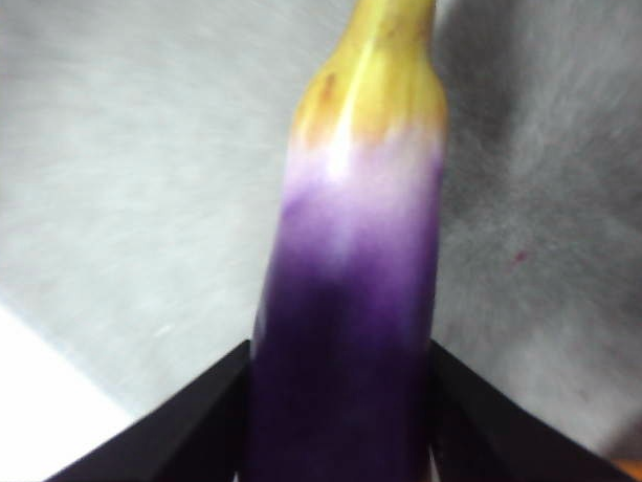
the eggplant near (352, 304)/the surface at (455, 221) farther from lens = surface at (455, 221)
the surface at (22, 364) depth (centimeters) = 21.1
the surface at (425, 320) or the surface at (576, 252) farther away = surface at (576, 252)
